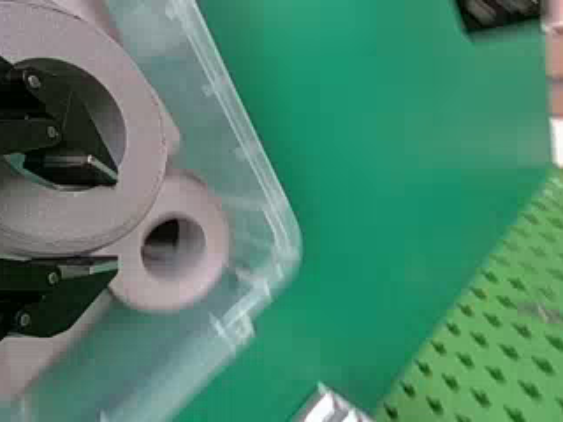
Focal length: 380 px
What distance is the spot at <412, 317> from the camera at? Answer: 0.668m.
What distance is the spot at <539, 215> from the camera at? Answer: 0.856m.
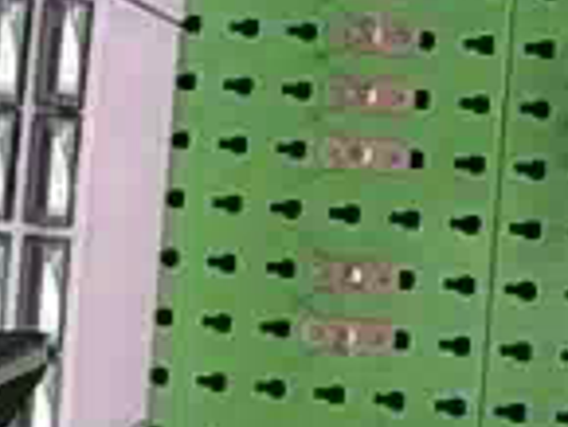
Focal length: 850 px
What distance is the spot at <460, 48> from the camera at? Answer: 0.679m.
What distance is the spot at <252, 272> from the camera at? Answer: 0.723m.
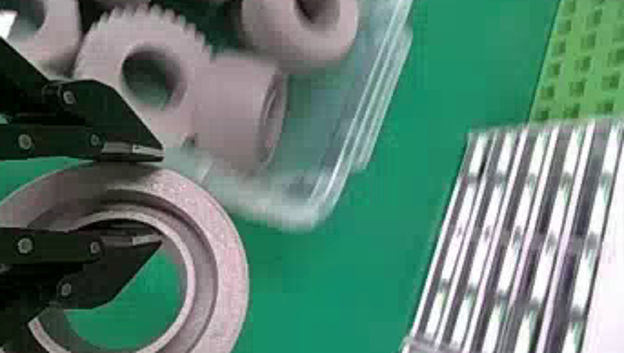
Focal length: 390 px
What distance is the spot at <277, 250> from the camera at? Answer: 0.430m.
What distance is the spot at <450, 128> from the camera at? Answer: 0.602m.
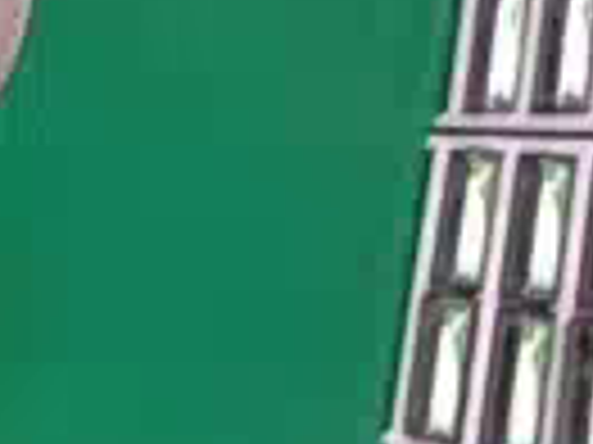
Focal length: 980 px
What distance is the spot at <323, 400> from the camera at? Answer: 0.488m.
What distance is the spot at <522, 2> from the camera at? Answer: 0.520m.
